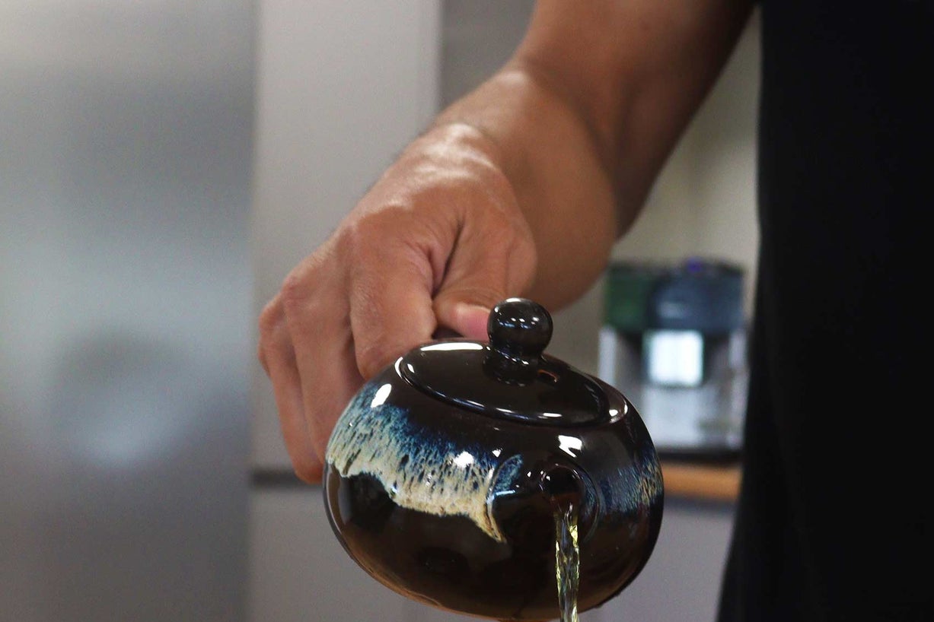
The distance from the camera to the teapot lid at pixel (509, 372) is 752 mm.
The depth of the black glazed teapot at pixel (492, 476) is 728 mm.
The camera depth at the spot at (403, 435) is 742 mm.
Judging by eye, the spot at (391, 418) is 747 mm from the camera.
The teapot lid at pixel (509, 372) lies at a distance from the black glazed teapot at pixel (492, 476) of about 41 mm.
The image puts the spot at (565, 529) at a depth of 737 mm.
The depth of the spot at (503, 340) is 755 mm.
